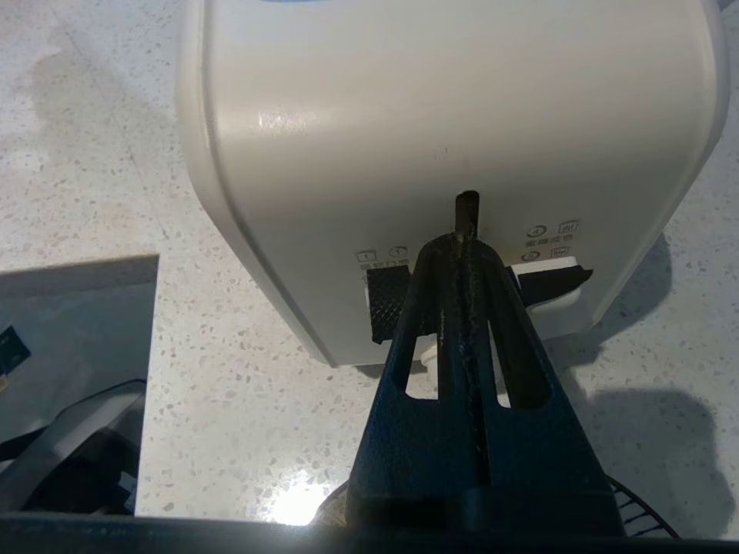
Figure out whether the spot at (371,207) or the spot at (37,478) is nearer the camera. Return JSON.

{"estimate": "spot at (371,207)"}

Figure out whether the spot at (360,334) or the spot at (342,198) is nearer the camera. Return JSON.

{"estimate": "spot at (342,198)"}

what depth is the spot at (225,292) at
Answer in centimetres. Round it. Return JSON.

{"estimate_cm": 28}

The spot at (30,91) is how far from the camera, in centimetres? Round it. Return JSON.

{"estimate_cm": 35}

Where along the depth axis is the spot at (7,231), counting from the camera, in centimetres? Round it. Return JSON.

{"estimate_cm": 32}

